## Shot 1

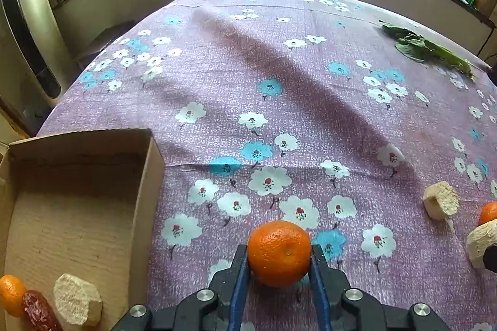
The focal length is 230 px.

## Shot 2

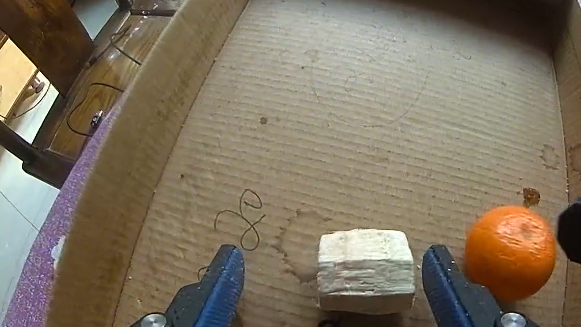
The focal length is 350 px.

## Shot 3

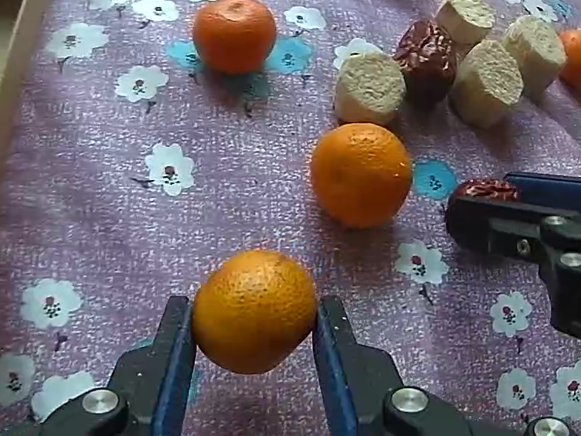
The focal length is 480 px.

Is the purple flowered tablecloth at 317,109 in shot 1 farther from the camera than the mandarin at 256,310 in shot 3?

Yes

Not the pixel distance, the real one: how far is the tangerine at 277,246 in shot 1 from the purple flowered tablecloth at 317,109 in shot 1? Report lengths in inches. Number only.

4.9

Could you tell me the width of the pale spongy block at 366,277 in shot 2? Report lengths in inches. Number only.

1.2

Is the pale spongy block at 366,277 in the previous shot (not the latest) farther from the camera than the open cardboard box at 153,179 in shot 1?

No

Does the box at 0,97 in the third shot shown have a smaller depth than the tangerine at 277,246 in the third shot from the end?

No

